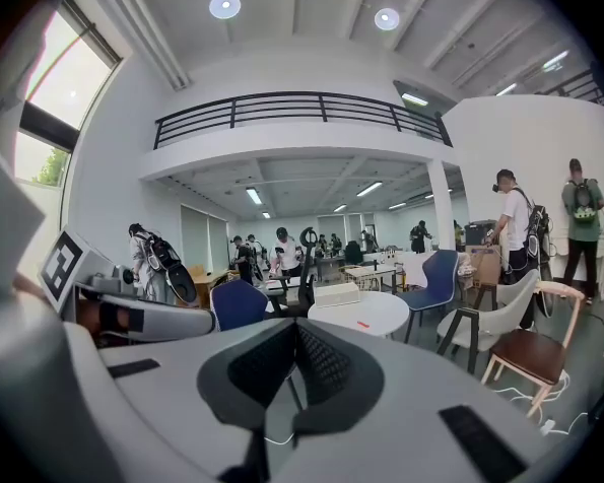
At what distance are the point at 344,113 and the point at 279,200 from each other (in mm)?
3100

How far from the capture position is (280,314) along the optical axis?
1.162 m

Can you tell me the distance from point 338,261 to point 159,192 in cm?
462.0

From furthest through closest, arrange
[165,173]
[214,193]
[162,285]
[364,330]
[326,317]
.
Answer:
[214,193] > [165,173] > [162,285] > [326,317] > [364,330]

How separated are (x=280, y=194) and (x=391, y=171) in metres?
3.171

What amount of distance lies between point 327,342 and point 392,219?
5979 mm

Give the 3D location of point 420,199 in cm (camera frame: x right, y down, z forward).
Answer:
(394.9, -141.2, 428.6)

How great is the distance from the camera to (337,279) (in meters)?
4.281

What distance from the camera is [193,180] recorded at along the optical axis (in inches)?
112.09

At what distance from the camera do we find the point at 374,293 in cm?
84.3

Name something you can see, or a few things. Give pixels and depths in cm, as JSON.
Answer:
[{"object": "knife", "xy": [362, 324], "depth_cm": 55.6}]

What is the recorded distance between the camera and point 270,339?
7.6 centimetres

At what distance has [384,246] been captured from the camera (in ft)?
16.423

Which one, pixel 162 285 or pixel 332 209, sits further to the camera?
pixel 332 209

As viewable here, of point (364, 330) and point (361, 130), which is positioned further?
point (361, 130)

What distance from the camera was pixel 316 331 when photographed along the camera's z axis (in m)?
0.083

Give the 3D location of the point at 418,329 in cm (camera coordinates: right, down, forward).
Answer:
(123.6, 91.9, 125.4)

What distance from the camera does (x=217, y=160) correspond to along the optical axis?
1.957m
